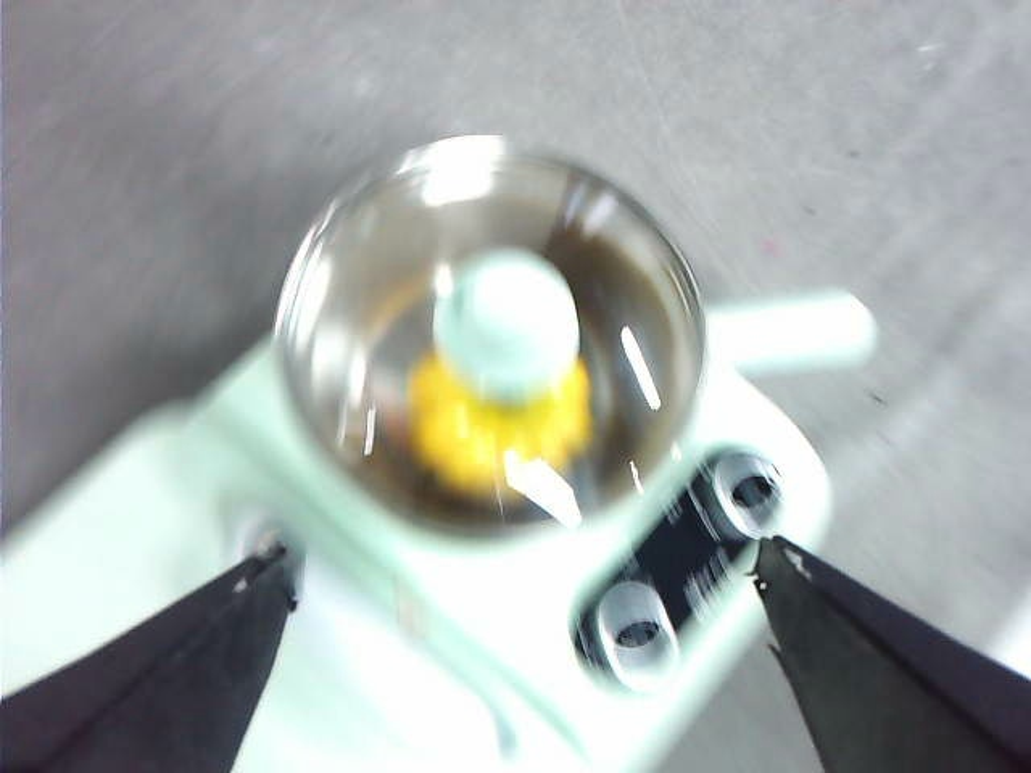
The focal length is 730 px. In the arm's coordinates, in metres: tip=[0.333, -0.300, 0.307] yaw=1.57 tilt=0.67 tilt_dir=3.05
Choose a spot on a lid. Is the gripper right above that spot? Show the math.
Lid: pixel (488, 326)
Where the gripper would land: (496, 601)
Gap right in the picture ≈ -0.006 m
Gap up in the picture ≈ 0.077 m
Picture right, in the arm's axes = (cos(yaw), sin(yaw)) = (cos(1.57), sin(1.57)) = (0.001, 1.000)
Picture up, in the arm's axes = (-sin(yaw), cos(yaw)) = (-1.000, 0.001)
Move = gap right × picture right + gap up × picture up = -0.006 × (0.001, 1.000) + 0.077 × (-1.000, 0.001) = (-0.077, -0.006) m
Goal = tip + move = (0.333, -0.300) + (-0.077, -0.006) = (0.256, -0.306) m
Distance to move = √((-0.077)² + (-0.006)²) = 0.077 m
Lined up (within 0.02 m)? 0.077 ≥ 0.02, so no
